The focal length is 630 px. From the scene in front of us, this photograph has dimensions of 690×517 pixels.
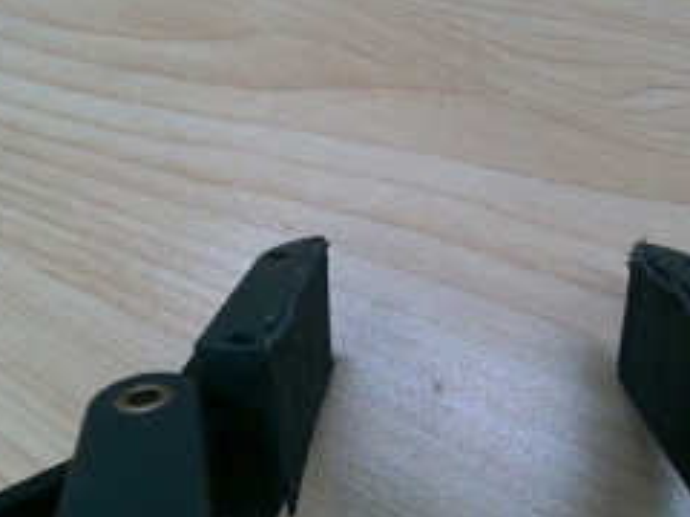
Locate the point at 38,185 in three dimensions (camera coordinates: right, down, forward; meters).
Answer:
(-0.063, -0.015, 0.140)

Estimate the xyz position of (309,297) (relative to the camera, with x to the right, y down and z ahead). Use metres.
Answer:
(-0.004, 0.005, 0.085)

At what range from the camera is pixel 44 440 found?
105 millimetres

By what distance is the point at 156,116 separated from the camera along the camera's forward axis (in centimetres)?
15.1

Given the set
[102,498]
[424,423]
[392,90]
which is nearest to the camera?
[102,498]

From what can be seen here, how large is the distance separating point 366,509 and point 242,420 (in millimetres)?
33

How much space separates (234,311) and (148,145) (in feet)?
0.269

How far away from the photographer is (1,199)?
138 millimetres

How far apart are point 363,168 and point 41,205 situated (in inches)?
2.60

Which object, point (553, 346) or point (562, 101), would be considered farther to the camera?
point (562, 101)

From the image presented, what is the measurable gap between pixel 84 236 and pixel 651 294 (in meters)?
0.105

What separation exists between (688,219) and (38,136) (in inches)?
5.59

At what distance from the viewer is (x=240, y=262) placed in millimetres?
123

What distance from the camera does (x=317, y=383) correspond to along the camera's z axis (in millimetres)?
96

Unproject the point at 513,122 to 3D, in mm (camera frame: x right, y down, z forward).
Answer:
(39, -32, 141)

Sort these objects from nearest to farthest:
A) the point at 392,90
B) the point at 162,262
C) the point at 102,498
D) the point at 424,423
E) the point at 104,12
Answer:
1. the point at 102,498
2. the point at 424,423
3. the point at 162,262
4. the point at 392,90
5. the point at 104,12

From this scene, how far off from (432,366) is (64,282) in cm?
7.0

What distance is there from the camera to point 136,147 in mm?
145

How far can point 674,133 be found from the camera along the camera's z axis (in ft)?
0.443

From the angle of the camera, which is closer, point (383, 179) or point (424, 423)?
point (424, 423)

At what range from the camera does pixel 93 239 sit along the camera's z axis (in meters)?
0.130

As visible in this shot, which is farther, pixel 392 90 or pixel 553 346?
pixel 392 90

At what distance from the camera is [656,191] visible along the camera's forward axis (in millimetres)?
125
